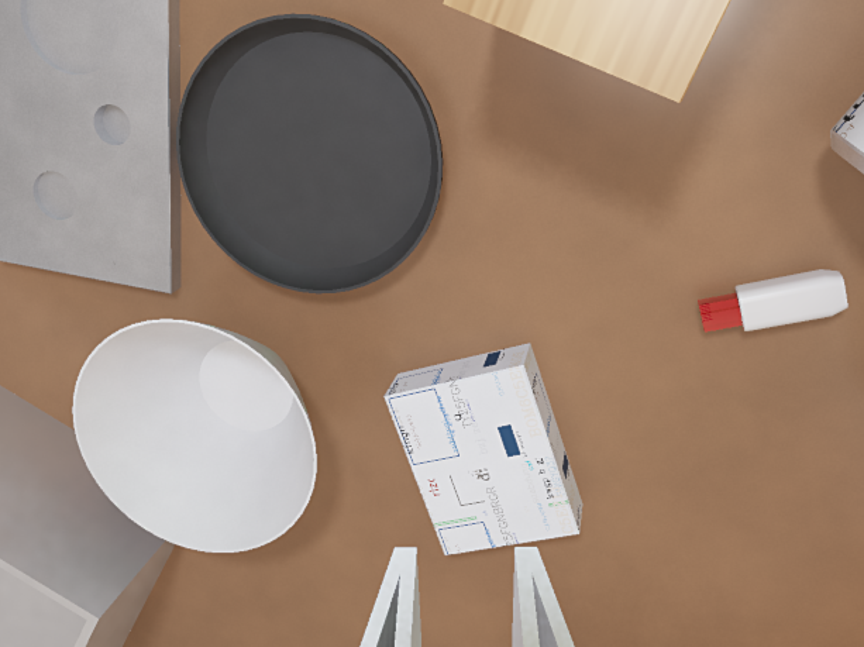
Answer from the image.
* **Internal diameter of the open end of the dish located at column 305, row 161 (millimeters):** 111
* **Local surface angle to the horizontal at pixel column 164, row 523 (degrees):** 65
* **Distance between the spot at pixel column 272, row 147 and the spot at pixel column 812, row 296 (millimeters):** 225
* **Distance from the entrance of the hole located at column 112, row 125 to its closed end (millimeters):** 7
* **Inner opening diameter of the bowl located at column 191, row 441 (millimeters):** 108
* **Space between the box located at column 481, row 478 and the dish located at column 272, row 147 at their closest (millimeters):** 48
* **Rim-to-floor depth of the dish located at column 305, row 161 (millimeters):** 13
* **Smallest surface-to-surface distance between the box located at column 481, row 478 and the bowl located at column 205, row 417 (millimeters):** 33
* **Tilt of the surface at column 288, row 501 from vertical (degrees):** 28
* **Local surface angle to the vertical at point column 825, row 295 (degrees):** 87
